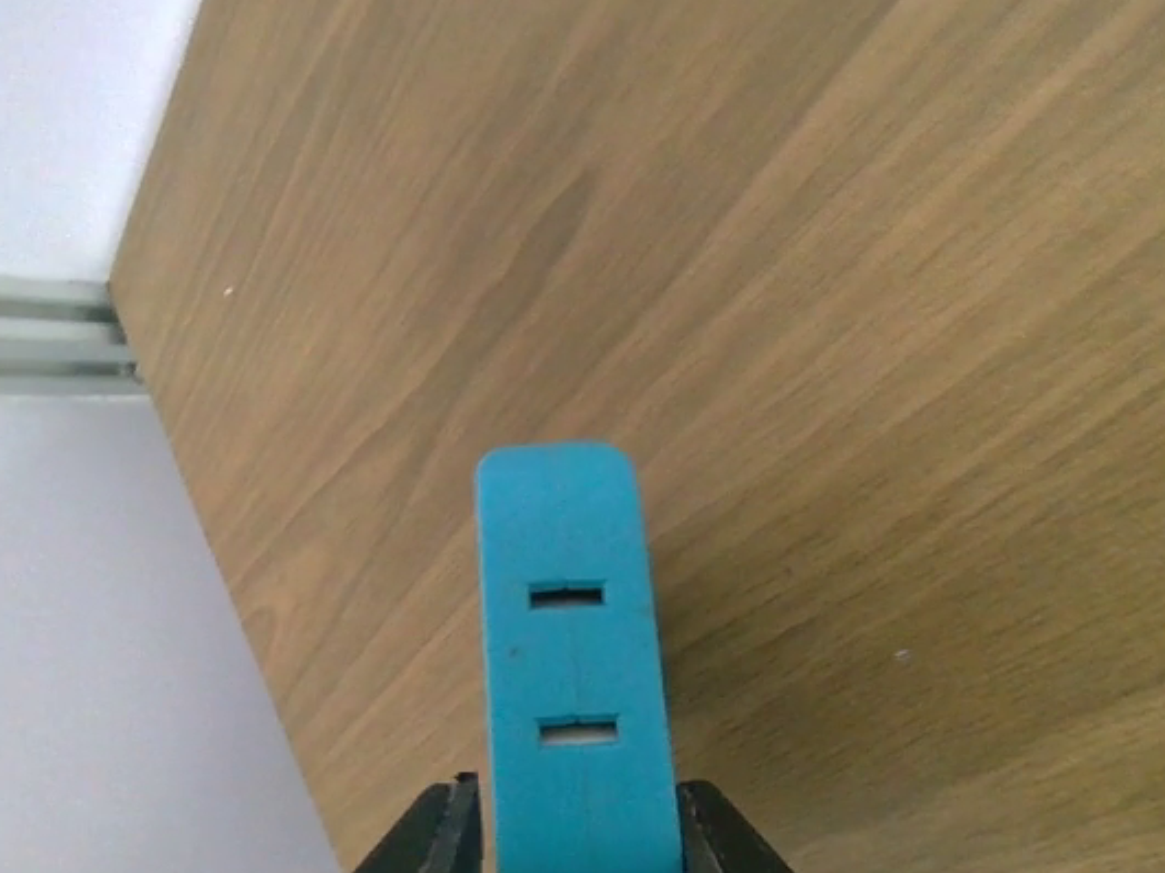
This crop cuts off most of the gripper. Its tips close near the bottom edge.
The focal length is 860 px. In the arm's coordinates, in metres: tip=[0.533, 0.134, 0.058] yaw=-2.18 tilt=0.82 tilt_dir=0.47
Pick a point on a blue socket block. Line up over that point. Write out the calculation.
Blue socket block: pixel (571, 740)
Going straight down, the gripper lands at: (762, 740)
Offset right in the image ≈ 0.011 m (measured parallel to the ground, though from here the point appears left of the landing spot)
Offset up in the image ≈ 0.016 m
Image right, in the arm's axes = (cos(yaw), sin(yaw)) = (cos(-2.18), sin(-2.18)) = (-0.572, -0.820)
Image up, in the arm's axes = (-sin(yaw), cos(yaw)) = (0.820, -0.572)
Move = offset right × image right + offset up × image up = 0.011 × (-0.572, -0.820) + 0.016 × (0.820, -0.572) = (0.007, -0.018) m
New position = tip + move = (0.533, 0.134) + (0.007, -0.018) = (0.540, 0.116) m
Length of the move = √(0.007² + (-0.018)²) = 0.019 m
Already lined up (within 0.02 m)? 0.019 < 0.02, so yes
